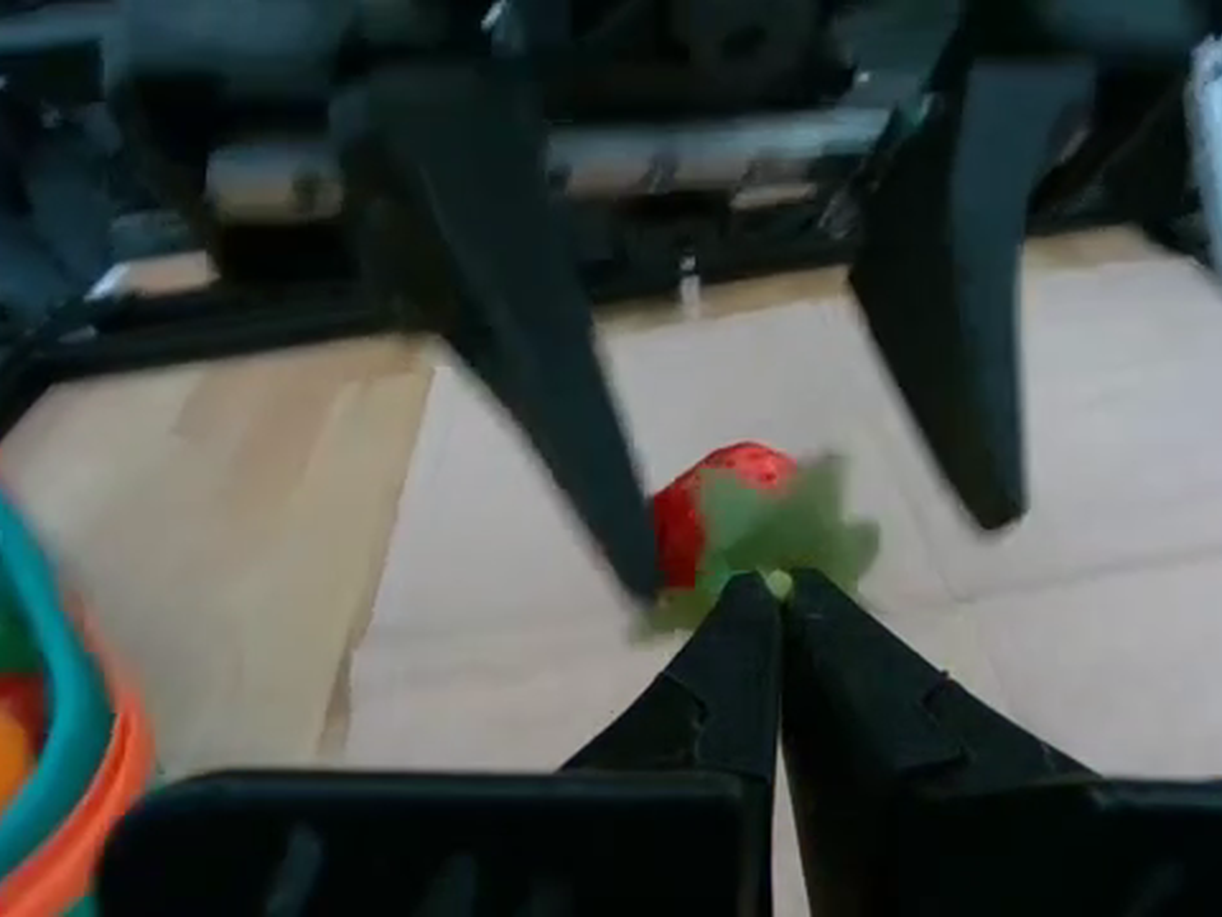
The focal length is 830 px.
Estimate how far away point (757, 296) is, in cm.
51.7
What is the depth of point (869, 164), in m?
0.165
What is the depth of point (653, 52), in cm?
14.0
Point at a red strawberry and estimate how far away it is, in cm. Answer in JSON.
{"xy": [759, 467], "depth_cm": 12.4}
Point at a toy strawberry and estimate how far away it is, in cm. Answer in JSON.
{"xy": [749, 518], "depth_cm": 12.2}
